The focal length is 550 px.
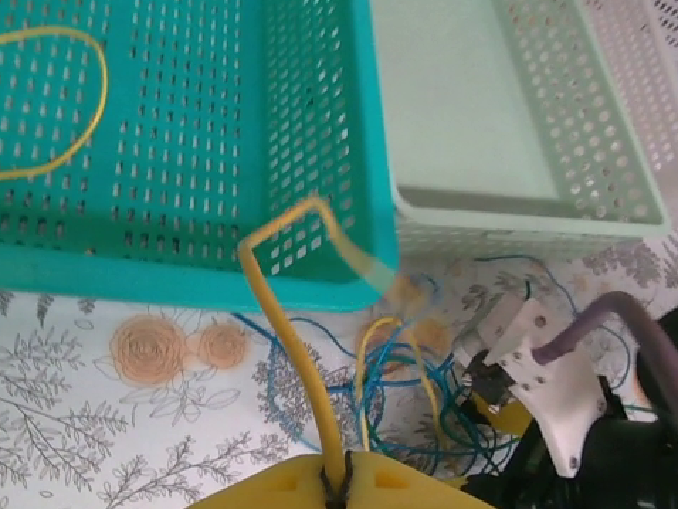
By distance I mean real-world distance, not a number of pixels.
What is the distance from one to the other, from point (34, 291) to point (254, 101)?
24.4 cm

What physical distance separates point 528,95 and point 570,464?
38.6 cm

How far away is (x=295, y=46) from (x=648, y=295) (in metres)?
0.390

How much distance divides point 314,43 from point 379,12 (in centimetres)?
18.1

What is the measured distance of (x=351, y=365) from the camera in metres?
0.348

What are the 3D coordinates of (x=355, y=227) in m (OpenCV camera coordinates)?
(0.008, -0.013, 0.275)

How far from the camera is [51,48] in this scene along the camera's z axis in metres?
0.341

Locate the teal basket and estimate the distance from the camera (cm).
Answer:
(151, 287), 20.4 cm

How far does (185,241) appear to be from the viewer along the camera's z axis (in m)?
0.329

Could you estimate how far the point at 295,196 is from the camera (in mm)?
328

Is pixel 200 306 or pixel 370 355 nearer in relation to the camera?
pixel 200 306

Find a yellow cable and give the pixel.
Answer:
(284, 338)

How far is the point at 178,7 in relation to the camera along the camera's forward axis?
0.400 meters

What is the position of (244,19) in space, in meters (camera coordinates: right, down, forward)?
(-0.072, -0.178, 0.424)

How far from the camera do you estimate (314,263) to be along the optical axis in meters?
0.295

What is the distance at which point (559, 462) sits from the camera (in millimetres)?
253

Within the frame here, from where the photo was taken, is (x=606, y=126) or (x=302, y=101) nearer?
(x=302, y=101)

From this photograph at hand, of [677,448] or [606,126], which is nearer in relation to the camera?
[677,448]

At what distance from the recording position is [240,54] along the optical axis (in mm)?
407
